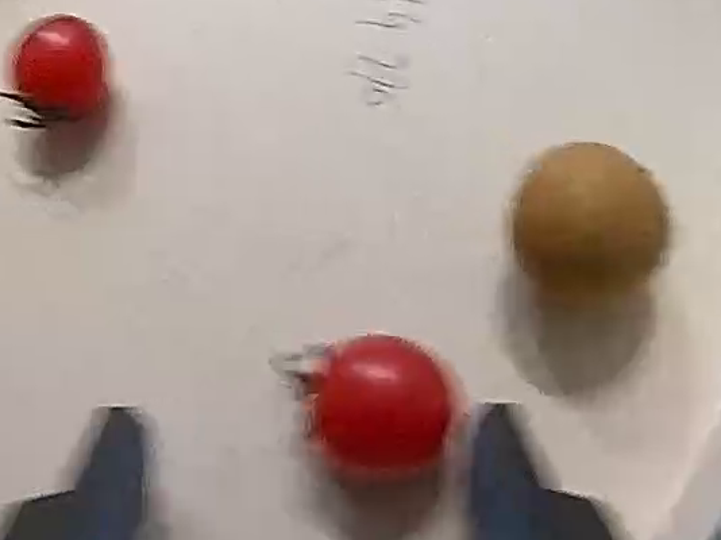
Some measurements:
### After turning this image 90 degrees to the right, is the duller tan round fruit at (x=590, y=216) in the bottom or top half?
a) bottom
b) top
a

### Counting pixel rows from the top of the image, which of the duller tan round fruit at (x=590, y=216) or the red cherry tomato at (x=380, y=393) has the lower row index?
a) the duller tan round fruit
b) the red cherry tomato
a

### If a card slides sideways across the lens and the red cherry tomato at (x=380, y=393) is still visible after the duller tan round fruit at (x=590, y=216) is hidden, which side did the card come from, left or right?
a) right
b) left
a

